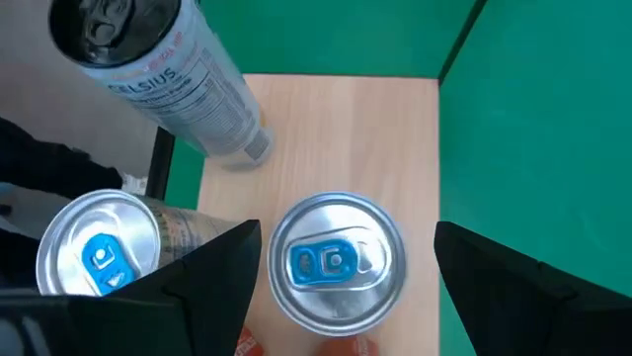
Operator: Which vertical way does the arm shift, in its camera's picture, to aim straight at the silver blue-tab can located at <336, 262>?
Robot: Down.
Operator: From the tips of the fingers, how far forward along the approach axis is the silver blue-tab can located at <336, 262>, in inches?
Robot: Approximately 0.2 inches.
